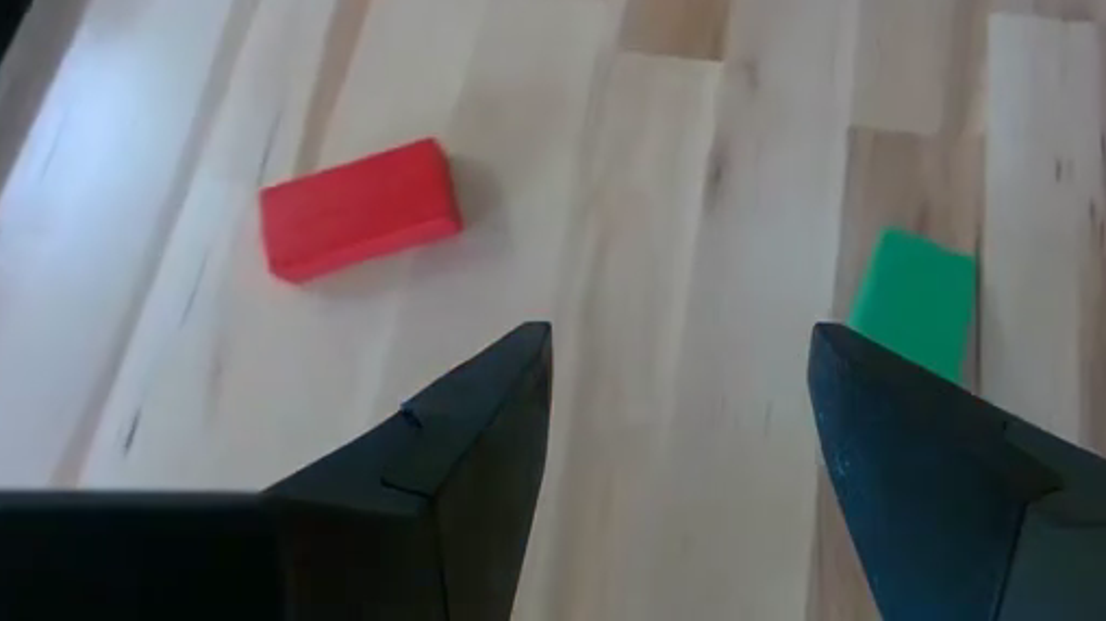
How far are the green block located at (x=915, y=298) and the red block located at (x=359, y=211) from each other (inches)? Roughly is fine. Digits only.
7

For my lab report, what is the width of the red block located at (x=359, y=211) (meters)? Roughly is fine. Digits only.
0.03

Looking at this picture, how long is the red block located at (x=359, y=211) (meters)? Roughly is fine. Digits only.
0.06

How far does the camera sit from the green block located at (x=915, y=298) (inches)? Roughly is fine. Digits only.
8

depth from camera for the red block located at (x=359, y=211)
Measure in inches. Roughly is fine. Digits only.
9

